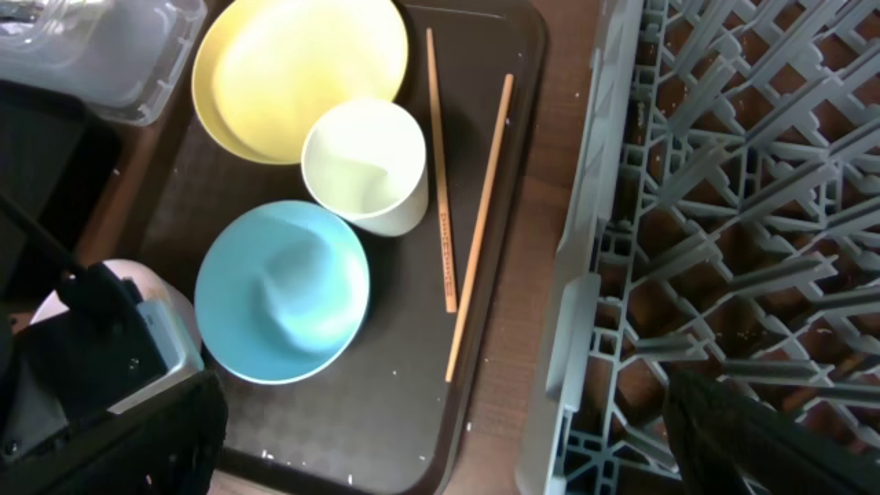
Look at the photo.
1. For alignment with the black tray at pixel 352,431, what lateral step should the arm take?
5.8 cm left
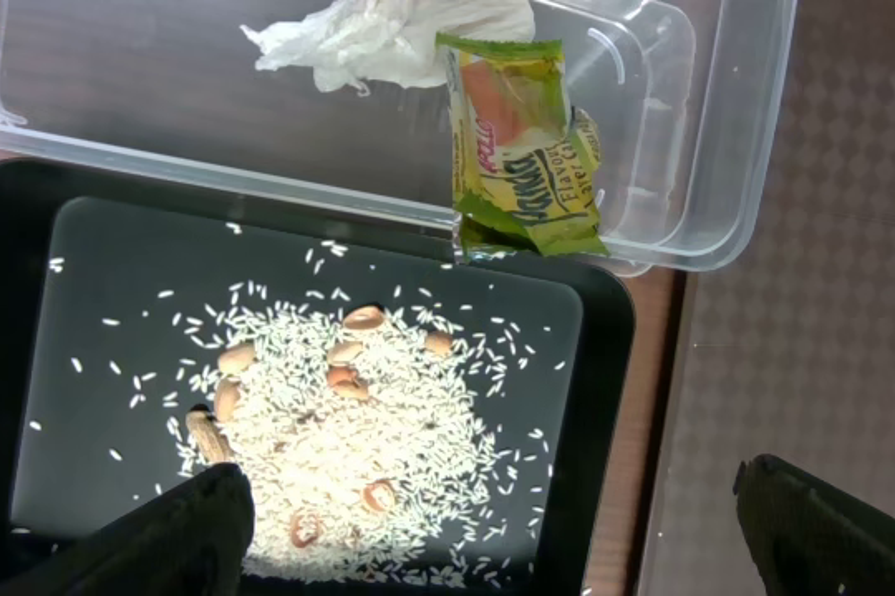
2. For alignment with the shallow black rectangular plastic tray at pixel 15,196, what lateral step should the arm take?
18.6 cm left
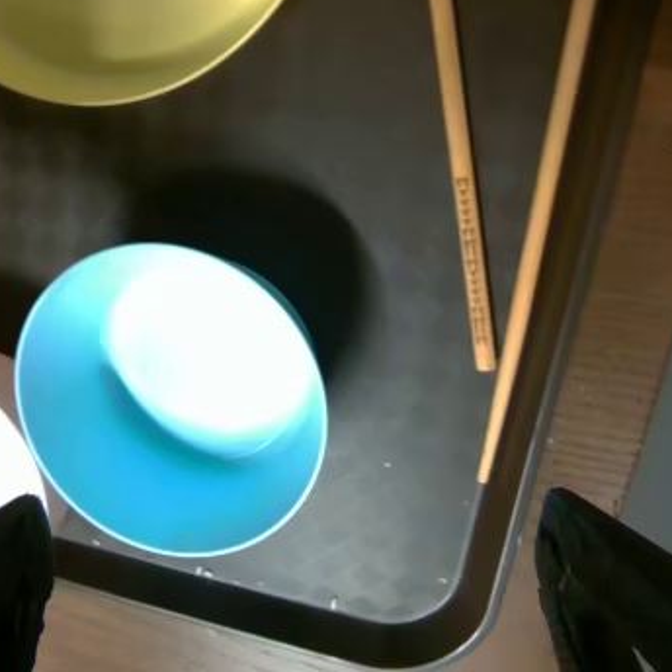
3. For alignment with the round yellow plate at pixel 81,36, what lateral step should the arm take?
8.0 cm left
